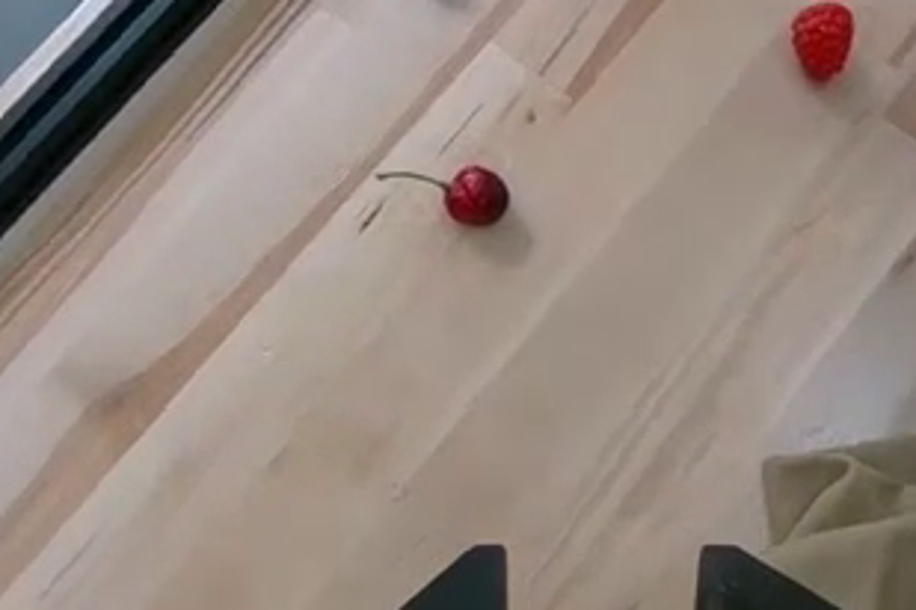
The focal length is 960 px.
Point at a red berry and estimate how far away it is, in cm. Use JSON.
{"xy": [825, 22], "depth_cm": 35.9}
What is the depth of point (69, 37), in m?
0.365
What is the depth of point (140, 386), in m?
0.349
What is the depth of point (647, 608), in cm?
31.6
